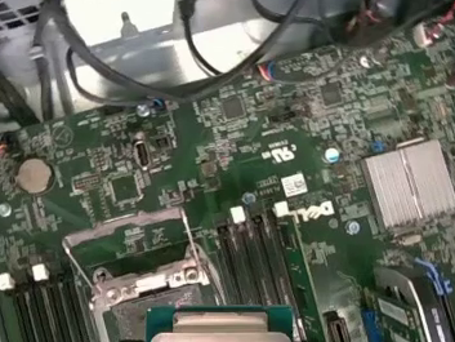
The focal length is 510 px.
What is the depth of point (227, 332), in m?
0.15
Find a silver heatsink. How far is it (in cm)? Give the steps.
Position in the image: (413, 185)
Edge pixels: (374, 196), (447, 172)
Size in pixels = sqrt((447 - 374)**2 + (196 - 172)**2) = 77 px
Physical size ~ 4.4 cm
Distance from the camera = focal length * physical size / size in pixels = 510 * 4.4 / 77 = 29.1 cm
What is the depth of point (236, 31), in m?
0.32
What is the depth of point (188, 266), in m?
0.29
